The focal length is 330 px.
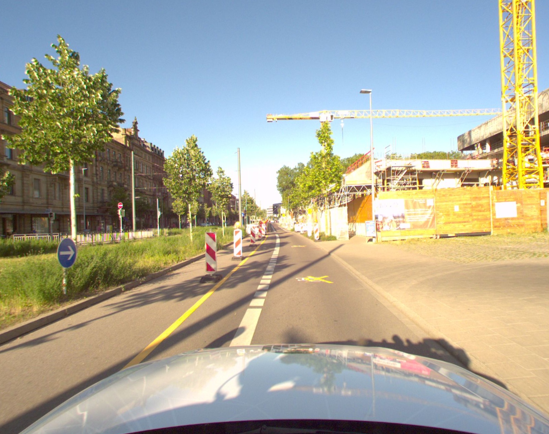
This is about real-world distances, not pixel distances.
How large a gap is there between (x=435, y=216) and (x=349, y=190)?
10.5 metres

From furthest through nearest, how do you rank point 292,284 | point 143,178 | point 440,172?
point 143,178 → point 440,172 → point 292,284

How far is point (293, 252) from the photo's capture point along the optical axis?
51.5 ft

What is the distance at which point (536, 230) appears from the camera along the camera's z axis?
17.9 metres

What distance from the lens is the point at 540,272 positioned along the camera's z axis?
697 centimetres

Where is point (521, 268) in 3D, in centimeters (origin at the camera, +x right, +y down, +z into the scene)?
(596, 121, 771)

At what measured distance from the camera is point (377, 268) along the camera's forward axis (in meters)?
9.36

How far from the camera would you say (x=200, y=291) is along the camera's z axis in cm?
715

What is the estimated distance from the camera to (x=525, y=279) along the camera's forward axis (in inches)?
251

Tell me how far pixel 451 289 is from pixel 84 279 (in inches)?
289

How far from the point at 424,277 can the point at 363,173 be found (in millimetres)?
31856

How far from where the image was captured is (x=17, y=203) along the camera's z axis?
3831 centimetres

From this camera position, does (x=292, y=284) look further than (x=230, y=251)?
No

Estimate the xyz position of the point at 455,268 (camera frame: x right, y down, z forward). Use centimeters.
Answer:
(469, 130, 834)

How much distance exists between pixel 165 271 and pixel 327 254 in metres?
7.27

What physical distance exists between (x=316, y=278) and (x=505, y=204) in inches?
602

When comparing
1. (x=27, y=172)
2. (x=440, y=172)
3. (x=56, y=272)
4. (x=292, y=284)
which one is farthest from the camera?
(x=27, y=172)

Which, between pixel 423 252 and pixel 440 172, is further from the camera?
pixel 440 172

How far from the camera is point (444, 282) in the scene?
6.82 meters

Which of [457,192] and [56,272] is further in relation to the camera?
[457,192]

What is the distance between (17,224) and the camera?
128ft

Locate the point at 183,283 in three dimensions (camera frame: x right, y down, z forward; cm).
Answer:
(-220, 161, 808)

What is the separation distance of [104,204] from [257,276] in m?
54.9
